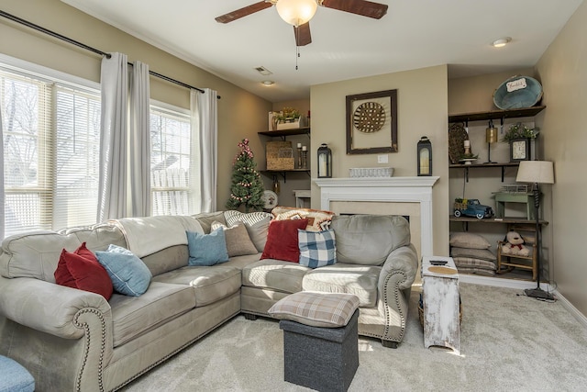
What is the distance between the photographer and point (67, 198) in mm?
2768

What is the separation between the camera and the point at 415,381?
2002mm

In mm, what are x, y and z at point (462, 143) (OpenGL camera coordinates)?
(2334, 721, -4477)

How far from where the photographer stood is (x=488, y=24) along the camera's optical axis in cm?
306

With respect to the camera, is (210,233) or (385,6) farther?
(210,233)

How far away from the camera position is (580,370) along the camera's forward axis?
210 cm

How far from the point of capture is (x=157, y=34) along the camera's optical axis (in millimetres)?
3289

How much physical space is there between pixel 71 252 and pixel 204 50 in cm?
258

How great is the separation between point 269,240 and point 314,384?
5.19 ft

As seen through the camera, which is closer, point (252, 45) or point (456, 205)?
point (252, 45)

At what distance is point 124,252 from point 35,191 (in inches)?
36.4

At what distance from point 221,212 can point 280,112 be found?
2.24m

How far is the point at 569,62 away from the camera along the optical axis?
308 centimetres

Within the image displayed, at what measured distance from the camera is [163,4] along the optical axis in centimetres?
275

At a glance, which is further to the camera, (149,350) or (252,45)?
(252,45)

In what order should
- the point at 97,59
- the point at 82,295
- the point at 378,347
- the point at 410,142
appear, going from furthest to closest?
the point at 410,142, the point at 97,59, the point at 378,347, the point at 82,295

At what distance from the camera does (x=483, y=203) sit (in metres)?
4.47

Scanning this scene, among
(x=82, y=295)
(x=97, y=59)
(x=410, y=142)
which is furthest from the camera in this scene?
(x=410, y=142)

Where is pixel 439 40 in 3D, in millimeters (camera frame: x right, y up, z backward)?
(1542, 1633, -3420)

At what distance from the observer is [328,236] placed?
10.4ft

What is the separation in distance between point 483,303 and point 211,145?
11.8 ft

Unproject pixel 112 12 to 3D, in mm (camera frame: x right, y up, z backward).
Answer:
(-1600, 1621, -2867)

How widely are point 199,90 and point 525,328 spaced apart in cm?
419
